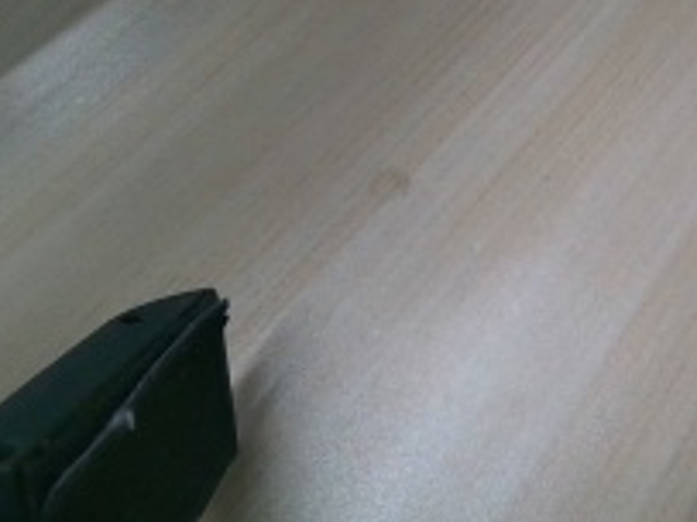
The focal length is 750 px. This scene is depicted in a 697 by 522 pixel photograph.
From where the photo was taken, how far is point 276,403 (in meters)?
0.10

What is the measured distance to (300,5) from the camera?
14.1 cm

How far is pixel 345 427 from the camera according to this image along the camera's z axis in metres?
0.10

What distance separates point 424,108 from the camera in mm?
126

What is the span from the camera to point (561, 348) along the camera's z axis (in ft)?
0.33

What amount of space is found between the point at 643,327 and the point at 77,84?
4.05 inches

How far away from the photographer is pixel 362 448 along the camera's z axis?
10.0 centimetres

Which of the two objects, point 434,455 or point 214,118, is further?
point 214,118

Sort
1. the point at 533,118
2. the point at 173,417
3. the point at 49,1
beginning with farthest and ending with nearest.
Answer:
the point at 49,1, the point at 533,118, the point at 173,417

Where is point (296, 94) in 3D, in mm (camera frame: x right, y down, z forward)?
(-8, -28, 131)

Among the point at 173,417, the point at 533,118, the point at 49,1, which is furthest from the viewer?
the point at 49,1

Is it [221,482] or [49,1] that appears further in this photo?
[49,1]

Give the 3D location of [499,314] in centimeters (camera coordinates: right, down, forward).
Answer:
(2.2, 0.8, 10.6)

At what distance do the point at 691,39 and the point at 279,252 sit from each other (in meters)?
0.08

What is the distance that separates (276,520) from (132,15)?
9.6cm

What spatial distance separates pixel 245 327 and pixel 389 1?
6.7cm

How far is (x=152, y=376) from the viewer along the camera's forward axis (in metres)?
0.07

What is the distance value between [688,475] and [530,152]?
0.06 m

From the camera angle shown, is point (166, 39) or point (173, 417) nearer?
point (173, 417)

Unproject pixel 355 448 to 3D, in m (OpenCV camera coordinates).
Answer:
(0.001, 0.025, 0.100)

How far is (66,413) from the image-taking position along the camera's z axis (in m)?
0.07

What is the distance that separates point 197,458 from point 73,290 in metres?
0.05

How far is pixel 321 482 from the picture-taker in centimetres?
9.9
